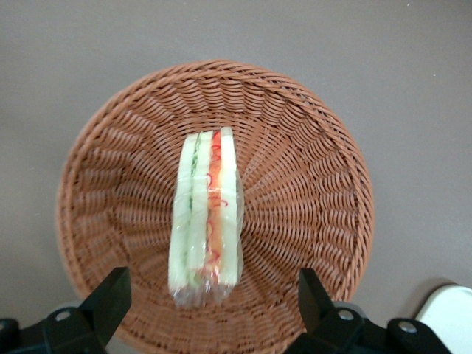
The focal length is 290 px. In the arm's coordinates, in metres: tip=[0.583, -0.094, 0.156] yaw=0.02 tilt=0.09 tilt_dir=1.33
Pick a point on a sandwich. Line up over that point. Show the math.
Sandwich: pixel (205, 218)
Where the gripper would land: (218, 253)
Offset right in the picture ≈ -0.010 m
Offset up in the picture ≈ 0.021 m
Picture right, in the arm's axes = (cos(yaw), sin(yaw)) = (cos(0.02), sin(0.02)) = (1.000, 0.020)
Picture up, in the arm's axes = (-sin(yaw), cos(yaw)) = (-0.020, 1.000)
Move = offset right · picture right + offset up · picture up = -0.010 · (1.000, 0.020) + 0.021 · (-0.020, 1.000) = (-0.010, 0.021) m
Goal = tip + move = (0.583, -0.094) + (-0.010, 0.021) = (0.573, -0.073) m
Distance to move = √((-0.010)² + 0.021²) = 0.023 m
Lined up already (within 0.02 m)? 0.023 ≥ 0.02, so no
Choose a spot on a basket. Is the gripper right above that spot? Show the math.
Basket: pixel (310, 169)
Where the gripper would land: (218, 253)
Offset right in the picture ≈ 0.094 m
Offset up in the picture ≈ 0.052 m
Picture right, in the arm's axes = (cos(yaw), sin(yaw)) = (cos(0.02), sin(0.02)) = (1.000, 0.020)
Picture up, in the arm's axes = (-sin(yaw), cos(yaw)) = (-0.020, 1.000)
Move = offset right · picture right + offset up · picture up = 0.094 · (1.000, 0.020) + 0.052 · (-0.020, 1.000) = (0.093, 0.054) m
Goal = tip + move = (0.583, -0.094) + (0.093, 0.054) = (0.676, -0.040) m
Distance to move = √(0.093² + 0.054²) = 0.108 m
Lined up (within 0.02 m)? 0.108 ≥ 0.02, so no
